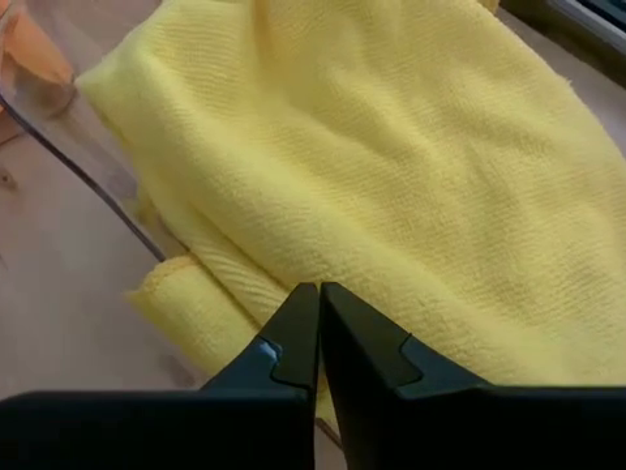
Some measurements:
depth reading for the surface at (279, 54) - 15.2 centimetres
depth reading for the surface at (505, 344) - 12.7 centimetres
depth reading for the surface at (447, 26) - 14.9 centimetres
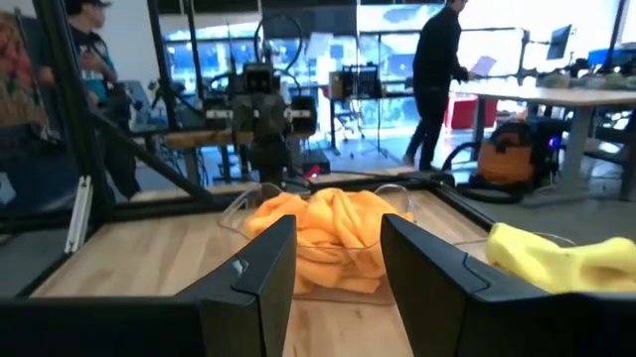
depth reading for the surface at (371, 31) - 424.4 centimetres
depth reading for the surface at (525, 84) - 339.8 centimetres
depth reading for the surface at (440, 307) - 7.1 centimetres
